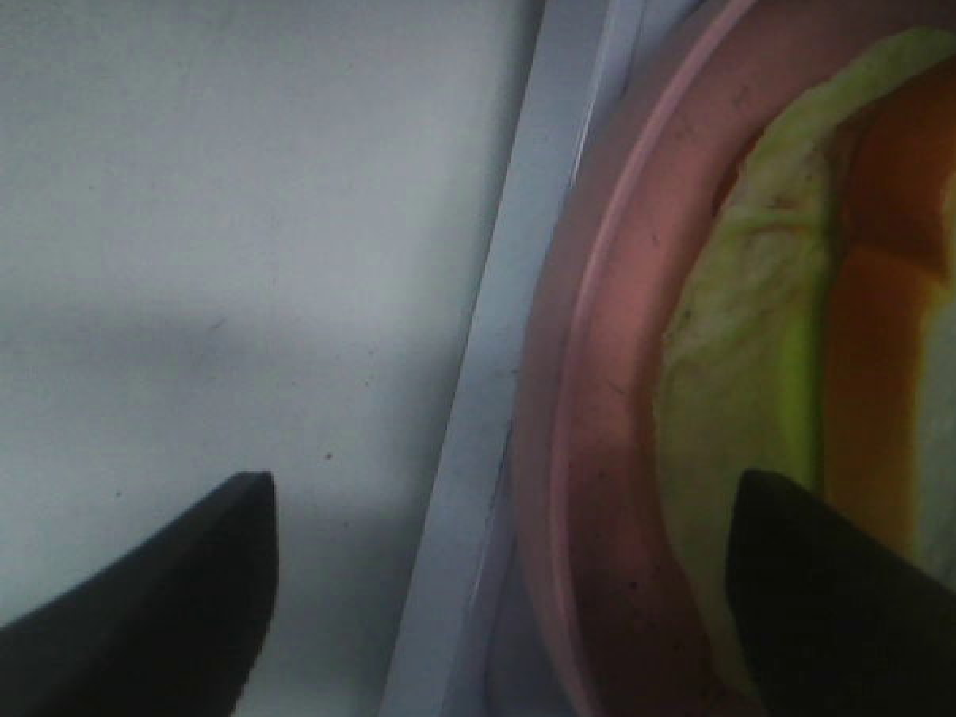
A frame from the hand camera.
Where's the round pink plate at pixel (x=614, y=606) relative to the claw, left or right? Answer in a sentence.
The round pink plate at pixel (x=614, y=606) is positioned to the gripper's right.
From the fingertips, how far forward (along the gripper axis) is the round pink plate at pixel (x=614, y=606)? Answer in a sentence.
The approach-axis offset between the TCP and the round pink plate at pixel (x=614, y=606) is 28 millimetres.
